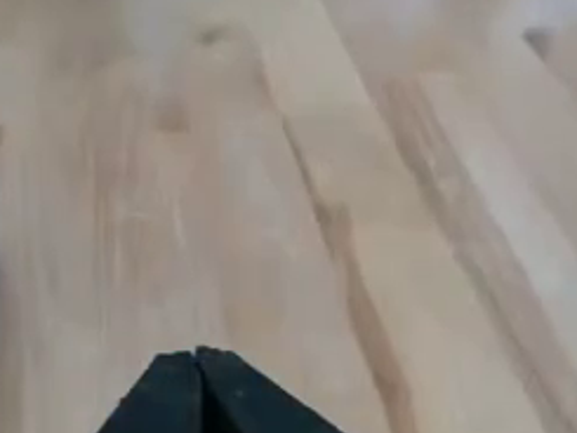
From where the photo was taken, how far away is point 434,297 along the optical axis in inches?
12.15

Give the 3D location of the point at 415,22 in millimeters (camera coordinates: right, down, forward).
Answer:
(70, -112, 470)

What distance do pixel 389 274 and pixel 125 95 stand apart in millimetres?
177

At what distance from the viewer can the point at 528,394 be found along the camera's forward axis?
27.9cm

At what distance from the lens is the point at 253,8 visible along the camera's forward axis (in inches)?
18.93

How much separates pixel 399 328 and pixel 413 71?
180mm

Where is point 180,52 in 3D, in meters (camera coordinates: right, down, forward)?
(-0.063, -0.094, 0.440)

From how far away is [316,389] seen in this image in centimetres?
27.3

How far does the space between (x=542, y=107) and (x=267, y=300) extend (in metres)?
0.187

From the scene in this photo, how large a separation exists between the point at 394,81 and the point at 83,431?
0.256m

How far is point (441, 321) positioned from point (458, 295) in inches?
0.60

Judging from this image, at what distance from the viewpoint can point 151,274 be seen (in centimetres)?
30.9

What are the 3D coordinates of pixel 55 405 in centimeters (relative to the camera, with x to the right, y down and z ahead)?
(-8.2, 6.7, 25.8)

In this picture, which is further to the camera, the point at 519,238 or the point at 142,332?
the point at 519,238

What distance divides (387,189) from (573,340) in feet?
0.324

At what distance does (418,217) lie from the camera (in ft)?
1.126

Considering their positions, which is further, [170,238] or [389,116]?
[389,116]

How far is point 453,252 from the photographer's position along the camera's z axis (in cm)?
32.8

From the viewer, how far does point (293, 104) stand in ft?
1.325

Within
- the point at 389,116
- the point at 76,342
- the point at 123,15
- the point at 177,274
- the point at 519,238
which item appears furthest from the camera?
the point at 123,15

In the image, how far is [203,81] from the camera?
1.369 ft

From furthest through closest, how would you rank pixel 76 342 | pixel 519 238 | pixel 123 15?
pixel 123 15 → pixel 519 238 → pixel 76 342

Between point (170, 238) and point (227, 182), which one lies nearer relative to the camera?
point (170, 238)
